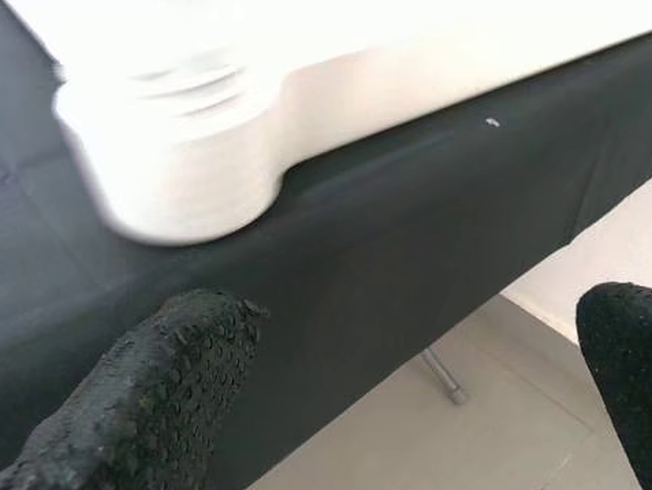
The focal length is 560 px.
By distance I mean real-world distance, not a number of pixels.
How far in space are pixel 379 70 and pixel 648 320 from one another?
0.428ft

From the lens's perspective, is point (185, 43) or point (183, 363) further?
point (185, 43)

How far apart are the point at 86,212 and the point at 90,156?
2.0cm

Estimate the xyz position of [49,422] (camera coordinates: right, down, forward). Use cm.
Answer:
(-3.0, 1.9, 6.2)

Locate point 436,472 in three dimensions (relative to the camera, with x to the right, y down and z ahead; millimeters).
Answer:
(167, 344, 818)

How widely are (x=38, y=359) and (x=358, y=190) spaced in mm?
102

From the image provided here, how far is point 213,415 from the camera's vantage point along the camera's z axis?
0.083m

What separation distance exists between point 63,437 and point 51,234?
0.109m

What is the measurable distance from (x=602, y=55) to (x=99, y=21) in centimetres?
23.4

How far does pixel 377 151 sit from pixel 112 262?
0.094 meters

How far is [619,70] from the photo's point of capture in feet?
0.849

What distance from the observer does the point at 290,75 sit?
15.9cm

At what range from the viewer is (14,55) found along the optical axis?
0.234m

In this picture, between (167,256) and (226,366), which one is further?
(167,256)

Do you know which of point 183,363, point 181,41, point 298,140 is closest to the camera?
point 183,363

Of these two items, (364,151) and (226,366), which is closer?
(226,366)

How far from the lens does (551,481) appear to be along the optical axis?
81.1 centimetres

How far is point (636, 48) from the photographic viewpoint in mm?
274

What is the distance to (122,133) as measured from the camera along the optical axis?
135 millimetres

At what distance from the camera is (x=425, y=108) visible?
208mm

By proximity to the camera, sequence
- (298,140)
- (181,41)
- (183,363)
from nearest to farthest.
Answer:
(183,363)
(181,41)
(298,140)

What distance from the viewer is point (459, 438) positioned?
85.4 cm

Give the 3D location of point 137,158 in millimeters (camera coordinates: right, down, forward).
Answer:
(-45, -21, 139)
